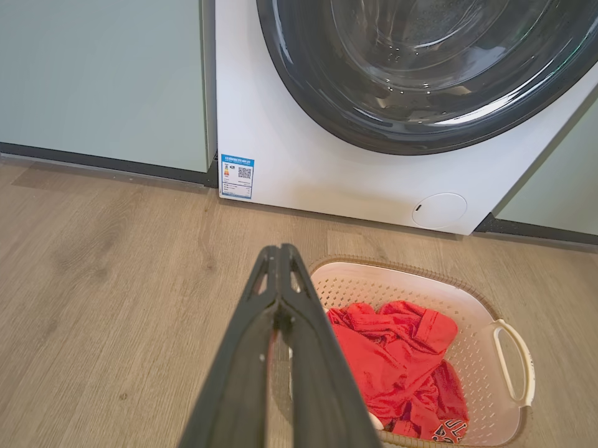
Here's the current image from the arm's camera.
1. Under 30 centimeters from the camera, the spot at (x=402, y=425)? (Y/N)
N
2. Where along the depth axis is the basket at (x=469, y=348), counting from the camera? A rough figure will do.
Close to 47 centimeters.
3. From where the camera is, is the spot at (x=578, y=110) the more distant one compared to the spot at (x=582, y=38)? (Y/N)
Y
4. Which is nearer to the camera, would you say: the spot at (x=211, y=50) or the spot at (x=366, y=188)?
That would be the spot at (x=211, y=50).
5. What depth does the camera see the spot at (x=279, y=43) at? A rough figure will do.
Roughly 42 centimeters.
